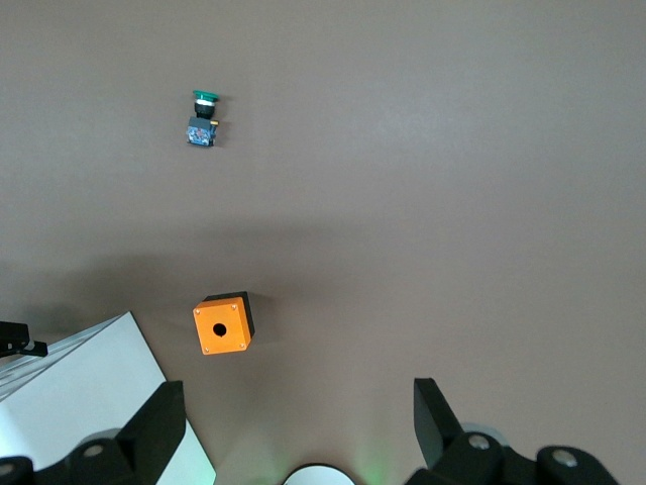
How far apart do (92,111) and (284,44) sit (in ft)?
1.062

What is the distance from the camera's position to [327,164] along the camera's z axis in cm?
61.3

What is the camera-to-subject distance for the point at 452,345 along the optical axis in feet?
2.173

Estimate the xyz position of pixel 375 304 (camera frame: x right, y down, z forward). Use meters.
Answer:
(0.085, 0.101, 0.655)

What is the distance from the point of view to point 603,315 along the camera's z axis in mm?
636

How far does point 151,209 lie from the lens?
2.114 feet

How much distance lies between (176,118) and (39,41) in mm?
237

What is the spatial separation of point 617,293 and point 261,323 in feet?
1.928

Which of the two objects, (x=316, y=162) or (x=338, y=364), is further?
(x=338, y=364)

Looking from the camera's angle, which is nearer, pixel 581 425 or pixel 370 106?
pixel 370 106

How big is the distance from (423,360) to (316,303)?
0.209 meters

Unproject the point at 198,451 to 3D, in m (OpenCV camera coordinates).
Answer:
(-0.233, 0.380, 0.712)

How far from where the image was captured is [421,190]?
2.011ft

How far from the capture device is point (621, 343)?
25.36 inches

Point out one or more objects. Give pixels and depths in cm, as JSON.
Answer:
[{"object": "green button", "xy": [203, 117], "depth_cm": 59.2}, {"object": "orange box", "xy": [223, 324], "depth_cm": 60.8}]

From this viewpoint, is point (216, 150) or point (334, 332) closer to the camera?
point (216, 150)

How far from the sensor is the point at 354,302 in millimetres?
657

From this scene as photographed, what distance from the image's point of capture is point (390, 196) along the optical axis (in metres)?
0.618
